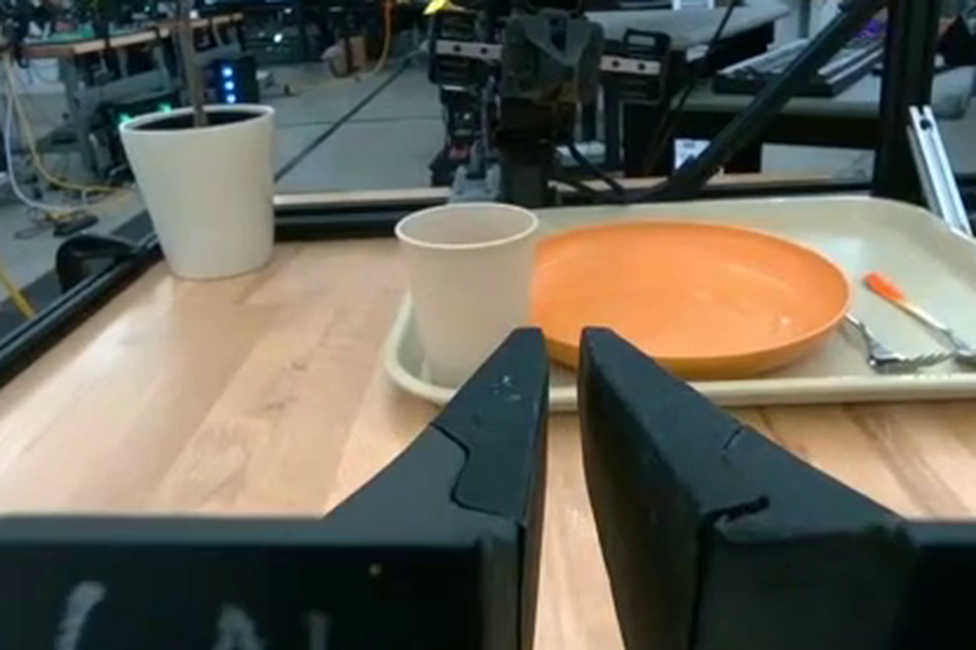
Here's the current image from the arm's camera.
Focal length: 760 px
Looking at the gripper, is the cup @ (489,259) off to its left or its right? left
Given the gripper's current pointing direction, how far ahead of the fingertips is the fork @ (895,364)? Roughly is fine. about 12 in
Is the target, the fork @ (895,364), left or right of where the fingers are? right
What's the forward offset of the cup @ (489,259) from the fingertips along the tool axis? Roughly is fine. about 11 in
